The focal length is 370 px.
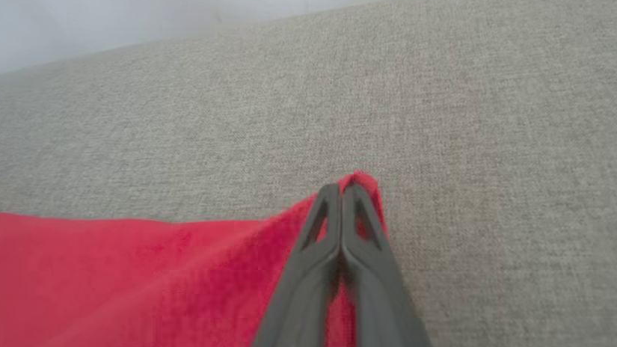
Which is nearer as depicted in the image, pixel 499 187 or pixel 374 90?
pixel 499 187

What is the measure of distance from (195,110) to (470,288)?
5.76 inches

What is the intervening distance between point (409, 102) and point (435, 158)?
0.102ft

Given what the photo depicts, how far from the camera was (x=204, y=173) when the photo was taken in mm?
156

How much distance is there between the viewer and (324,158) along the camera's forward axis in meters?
0.140

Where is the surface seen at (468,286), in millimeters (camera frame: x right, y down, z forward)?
(44, 31, 98)

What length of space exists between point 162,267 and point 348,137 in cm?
7.8

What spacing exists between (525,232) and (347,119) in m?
0.078

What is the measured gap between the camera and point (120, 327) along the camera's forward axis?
4.41 inches

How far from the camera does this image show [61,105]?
23.2cm

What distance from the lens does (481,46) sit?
0.154 meters

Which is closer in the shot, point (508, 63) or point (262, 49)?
point (508, 63)

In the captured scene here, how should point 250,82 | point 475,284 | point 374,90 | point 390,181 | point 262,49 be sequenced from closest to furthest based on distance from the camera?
point 475,284, point 390,181, point 374,90, point 250,82, point 262,49

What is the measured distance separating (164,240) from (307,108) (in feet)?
0.248

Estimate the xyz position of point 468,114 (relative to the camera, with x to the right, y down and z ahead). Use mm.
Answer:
(60, -22, 132)

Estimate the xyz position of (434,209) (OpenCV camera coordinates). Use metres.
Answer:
(0.040, 0.011, 0.114)

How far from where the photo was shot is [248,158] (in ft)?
0.501

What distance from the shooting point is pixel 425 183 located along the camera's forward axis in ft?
0.395

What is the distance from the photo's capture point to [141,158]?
17.3 cm

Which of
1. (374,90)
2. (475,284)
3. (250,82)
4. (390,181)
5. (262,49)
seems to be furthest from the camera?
(262,49)

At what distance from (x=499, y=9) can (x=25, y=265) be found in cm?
23.0

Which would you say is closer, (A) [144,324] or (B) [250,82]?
(A) [144,324]

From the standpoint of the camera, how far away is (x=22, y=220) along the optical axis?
0.537 feet
